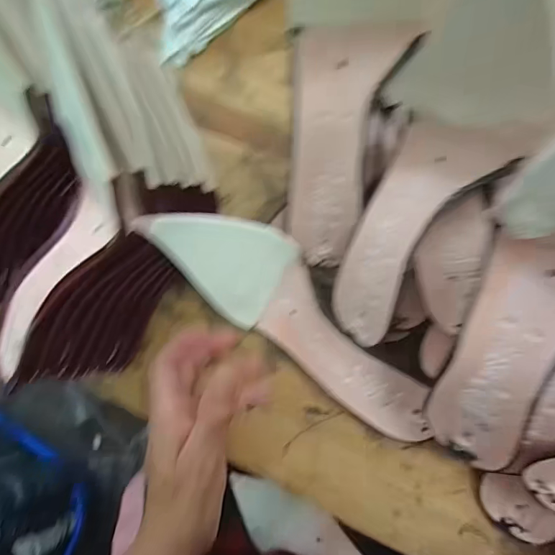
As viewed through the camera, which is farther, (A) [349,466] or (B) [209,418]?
(A) [349,466]

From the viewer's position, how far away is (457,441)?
9.42 inches

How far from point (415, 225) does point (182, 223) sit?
14.0 cm

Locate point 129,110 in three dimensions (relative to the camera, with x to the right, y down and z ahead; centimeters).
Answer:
(-8.1, -9.1, 22.0)

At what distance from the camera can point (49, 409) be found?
0.997 m

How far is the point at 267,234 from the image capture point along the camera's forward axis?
0.278 meters

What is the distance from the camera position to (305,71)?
229 millimetres

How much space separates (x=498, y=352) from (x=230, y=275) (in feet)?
0.567

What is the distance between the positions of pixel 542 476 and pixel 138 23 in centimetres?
44.6

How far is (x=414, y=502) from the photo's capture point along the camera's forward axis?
28.9 cm

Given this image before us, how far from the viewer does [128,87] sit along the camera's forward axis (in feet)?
0.715

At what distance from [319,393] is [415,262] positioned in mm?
126

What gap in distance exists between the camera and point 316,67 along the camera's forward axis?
0.750 feet

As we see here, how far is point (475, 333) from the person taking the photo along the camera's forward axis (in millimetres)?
195

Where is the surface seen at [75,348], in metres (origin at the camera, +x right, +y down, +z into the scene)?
(-0.136, 0.048, 0.271)

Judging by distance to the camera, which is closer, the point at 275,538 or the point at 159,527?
the point at 159,527

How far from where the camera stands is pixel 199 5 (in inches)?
12.68

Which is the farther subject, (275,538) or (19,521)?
(19,521)

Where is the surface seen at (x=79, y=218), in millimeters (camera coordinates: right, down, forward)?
(-128, -38, 260)

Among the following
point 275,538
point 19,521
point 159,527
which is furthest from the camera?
point 19,521

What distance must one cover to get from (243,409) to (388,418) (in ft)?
0.357

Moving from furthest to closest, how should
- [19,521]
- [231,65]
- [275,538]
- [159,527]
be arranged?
[19,521] > [275,538] > [231,65] > [159,527]

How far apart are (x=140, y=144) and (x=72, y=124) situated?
55 mm
